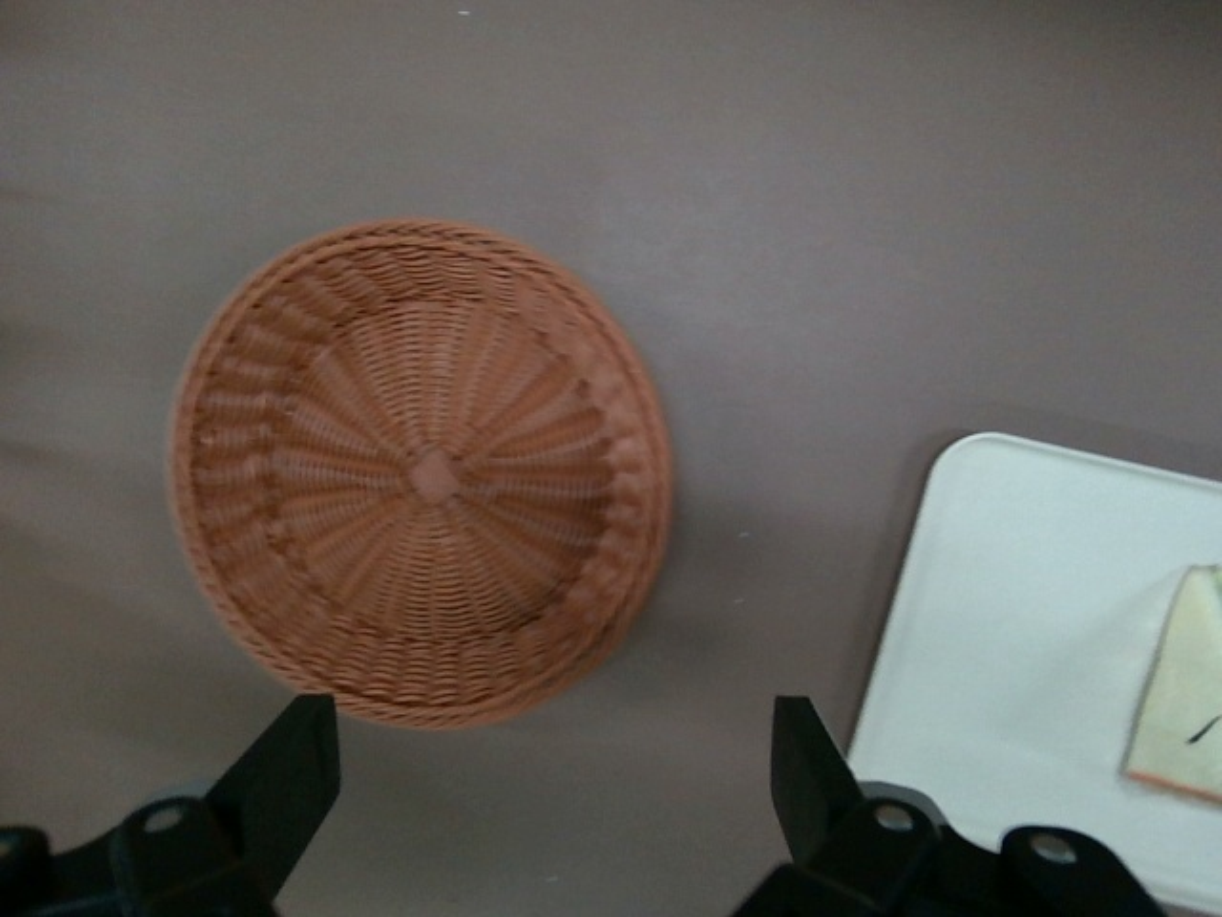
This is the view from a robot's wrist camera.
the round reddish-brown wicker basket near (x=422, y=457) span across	11 inches
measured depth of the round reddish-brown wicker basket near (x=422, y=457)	18 inches
